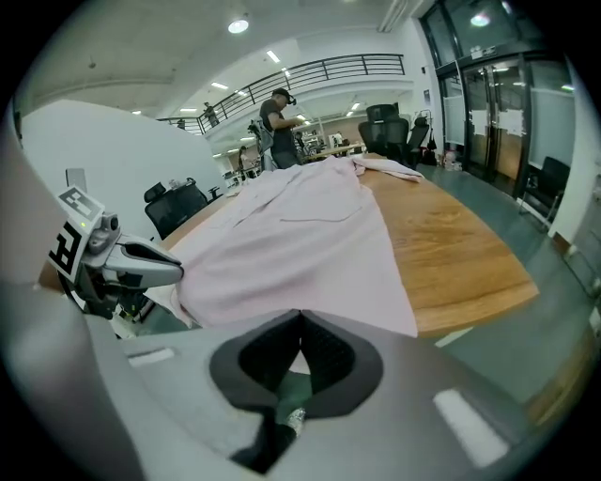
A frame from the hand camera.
**Question:** So which is further, pixel [326, 163] or pixel [364, 334]?
[1] pixel [364, 334]
[2] pixel [326, 163]
**Answer:** 2

**Question:** So how far away from us is pixel [293, 266] in this picture?
[1] 77.0 cm
[2] 36.0 cm
[3] 16.8 cm
**Answer:** 3

**Question:** How far back from the lens is pixel [384, 303]?
[1] 23.7 cm
[2] 51.7 cm
[3] 5.0 cm
[4] 10.9 cm
**Answer:** 4

**Question:** Between pixel [267, 342] and pixel [411, 299], which is nearer the lens?
[1] pixel [411, 299]
[2] pixel [267, 342]
**Answer:** 2

